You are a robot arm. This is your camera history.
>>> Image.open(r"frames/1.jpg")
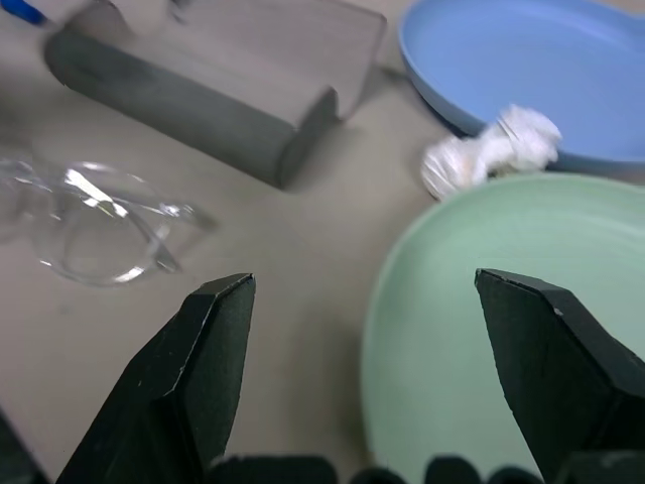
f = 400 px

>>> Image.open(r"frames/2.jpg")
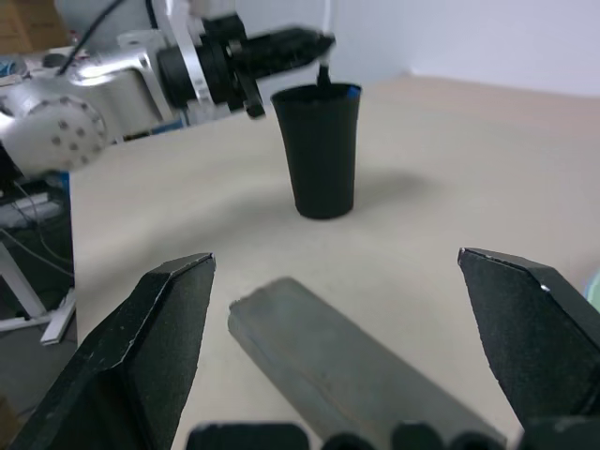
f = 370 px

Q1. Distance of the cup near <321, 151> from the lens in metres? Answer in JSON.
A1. {"answer_m": 0.299}

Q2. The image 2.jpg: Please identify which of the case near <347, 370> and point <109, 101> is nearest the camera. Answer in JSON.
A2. {"answer": "case near <347, 370>"}

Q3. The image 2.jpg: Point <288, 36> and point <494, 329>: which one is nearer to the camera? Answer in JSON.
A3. {"answer": "point <494, 329>"}

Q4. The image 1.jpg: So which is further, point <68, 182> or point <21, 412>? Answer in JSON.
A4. {"answer": "point <68, 182>"}

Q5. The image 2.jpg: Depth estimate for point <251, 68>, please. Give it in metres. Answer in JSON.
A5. {"answer_m": 0.270}

